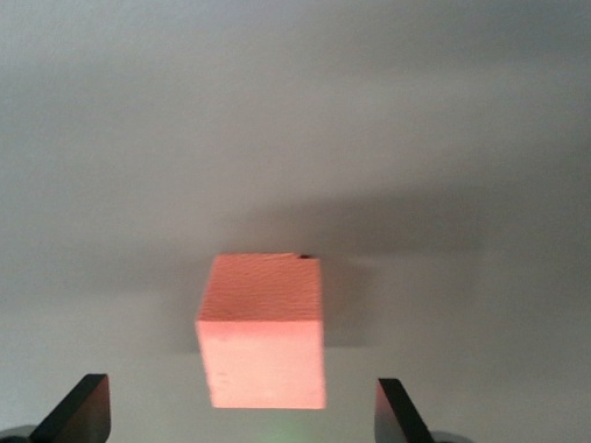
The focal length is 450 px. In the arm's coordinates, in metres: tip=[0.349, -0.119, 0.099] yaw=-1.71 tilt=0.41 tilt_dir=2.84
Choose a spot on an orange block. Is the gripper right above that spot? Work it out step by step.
Orange block: pixel (262, 332)
Going straight down, the gripper lands at: (264, 255)
Gap right in the picture ≈ 0.003 m
Gap up in the picture ≈ -0.013 m
Picture right, in the arm's axes = (cos(yaw), sin(yaw)) = (cos(-1.71), sin(-1.71)) = (-0.139, -0.990)
Picture up, in the arm's axes = (-sin(yaw), cos(yaw)) = (0.990, -0.139)
Move = gap right × picture right + gap up × picture up = 0.003 × (-0.139, -0.990) + (-0.013) × (0.990, -0.139) = (-0.013, -0.001) m
Goal = tip + move = (0.349, -0.119) + (-0.013, -0.001) = (0.336, -0.120) m
Distance to move = √((-0.013)² + (-0.001)²) = 0.013 m
Lined up (within 0.02 m)? 0.013 < 0.02, so yes
